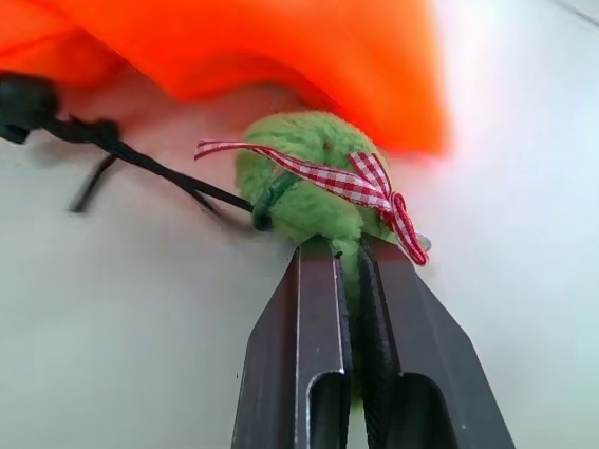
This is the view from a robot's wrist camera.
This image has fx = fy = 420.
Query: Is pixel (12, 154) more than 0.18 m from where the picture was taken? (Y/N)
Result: N.
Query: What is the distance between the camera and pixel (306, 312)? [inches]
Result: 2.6 in.
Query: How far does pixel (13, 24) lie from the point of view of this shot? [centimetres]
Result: 10.6 cm.
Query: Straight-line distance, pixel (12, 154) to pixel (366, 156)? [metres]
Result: 0.102 m.
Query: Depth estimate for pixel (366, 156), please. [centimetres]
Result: 10.0 cm.
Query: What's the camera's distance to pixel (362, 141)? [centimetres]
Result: 10.3 cm.
